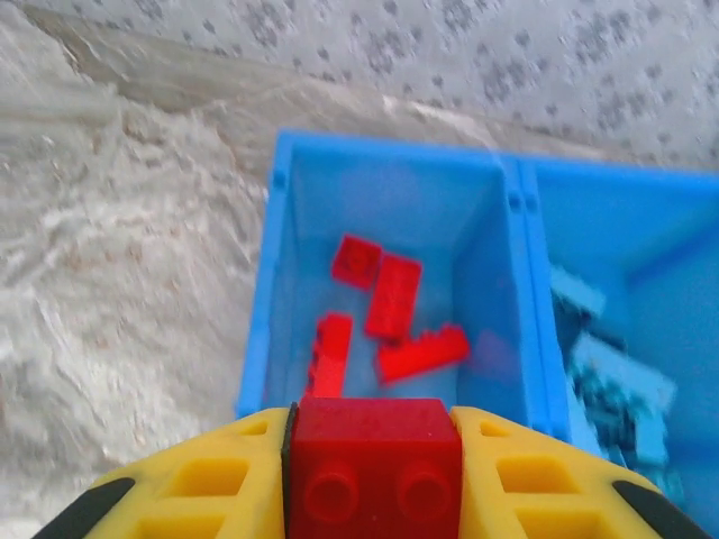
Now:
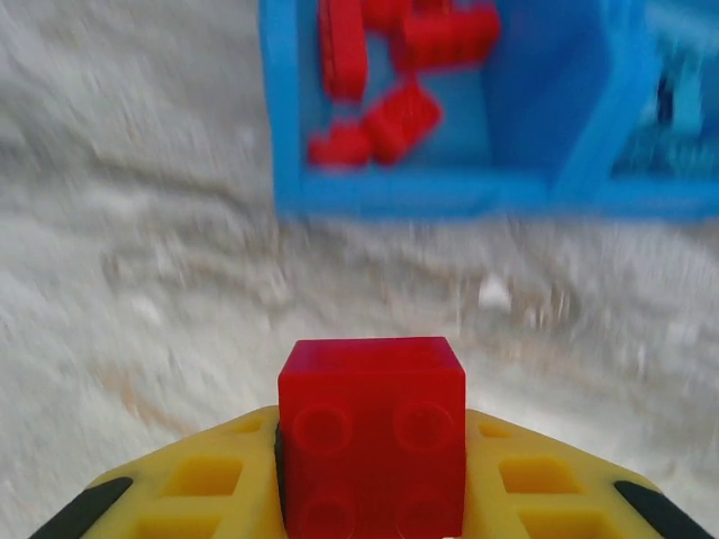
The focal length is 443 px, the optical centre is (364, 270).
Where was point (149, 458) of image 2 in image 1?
on the gripper
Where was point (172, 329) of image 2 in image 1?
out of view
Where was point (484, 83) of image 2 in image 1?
[457, 391]
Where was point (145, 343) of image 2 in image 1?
out of view
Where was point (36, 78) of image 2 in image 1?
[70, 379]
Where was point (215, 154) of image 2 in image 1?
hidden
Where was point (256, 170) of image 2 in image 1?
hidden
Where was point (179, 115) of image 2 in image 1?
[180, 417]
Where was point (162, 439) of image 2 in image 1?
out of view
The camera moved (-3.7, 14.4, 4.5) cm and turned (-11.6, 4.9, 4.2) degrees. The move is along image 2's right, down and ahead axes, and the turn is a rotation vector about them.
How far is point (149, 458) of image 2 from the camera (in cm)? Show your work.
Same point in image 1: it moves with the camera, so can't triangulate
Estimated depth ≈ 6.8 cm
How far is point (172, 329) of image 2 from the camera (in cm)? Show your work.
Same point in image 1: out of view, so can't triangulate
Estimated depth ≈ 23.7 cm
